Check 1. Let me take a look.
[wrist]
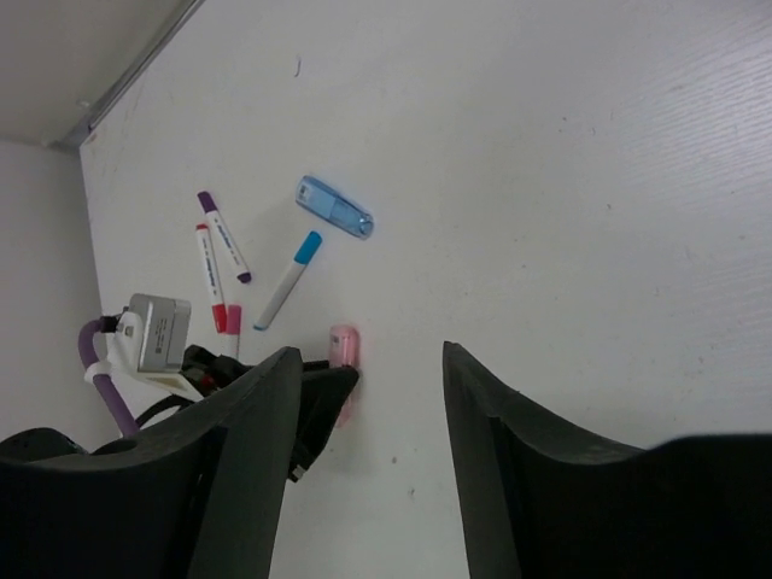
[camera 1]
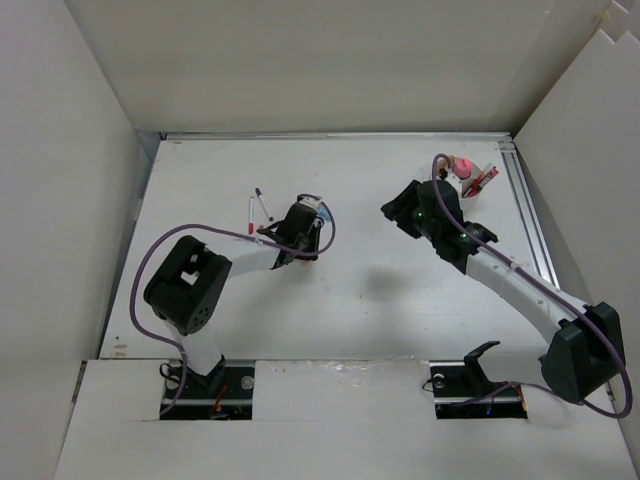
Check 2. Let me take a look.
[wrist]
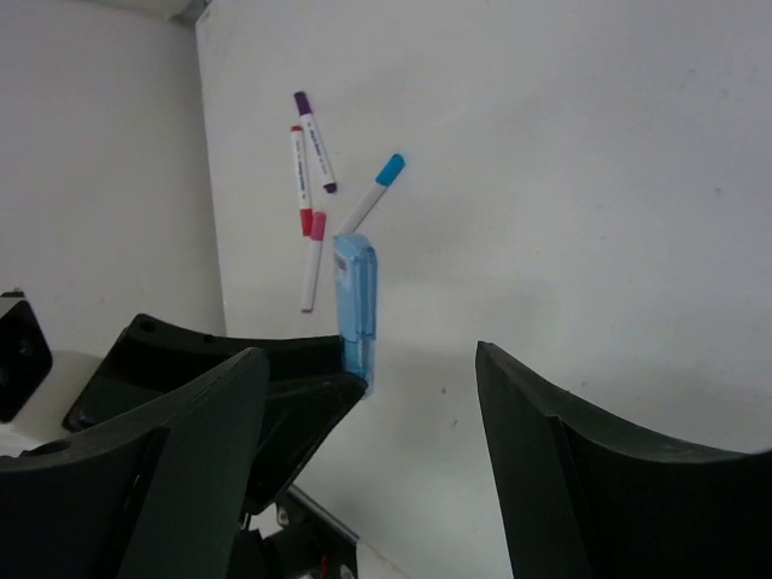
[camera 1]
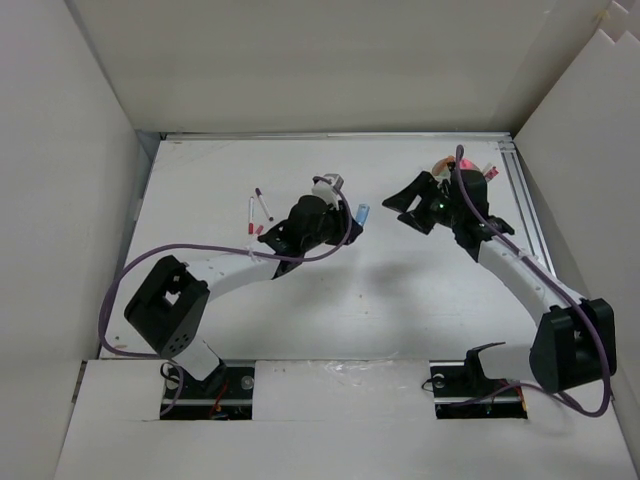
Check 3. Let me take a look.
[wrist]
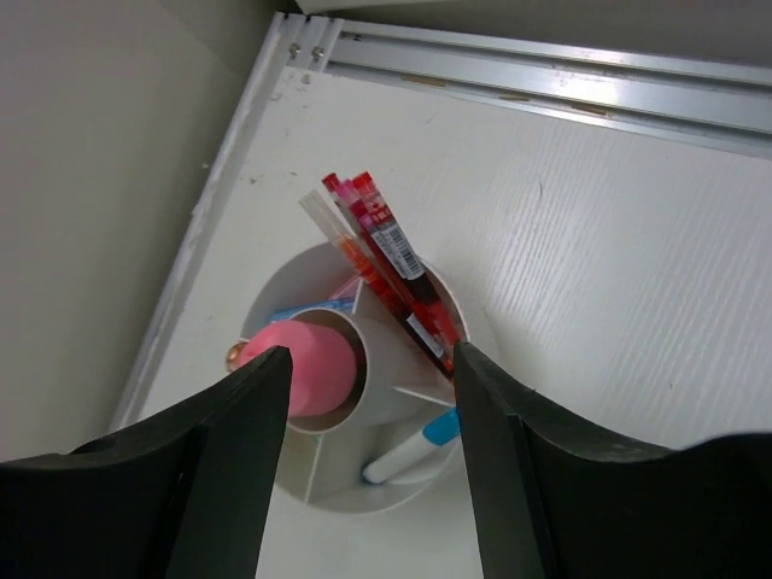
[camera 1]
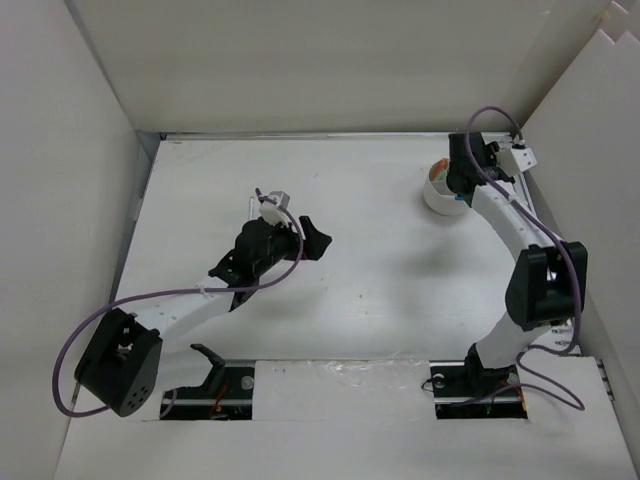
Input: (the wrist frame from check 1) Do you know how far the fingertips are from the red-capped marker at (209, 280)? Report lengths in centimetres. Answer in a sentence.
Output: It measures 40.6 cm.
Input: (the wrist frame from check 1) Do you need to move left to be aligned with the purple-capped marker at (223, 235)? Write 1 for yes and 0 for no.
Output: 1
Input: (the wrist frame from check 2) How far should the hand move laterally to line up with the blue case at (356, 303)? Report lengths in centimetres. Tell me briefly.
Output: About 0.9 cm left, I think.
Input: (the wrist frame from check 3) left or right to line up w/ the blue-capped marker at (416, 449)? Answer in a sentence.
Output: For the blue-capped marker at (416, 449), it's right.
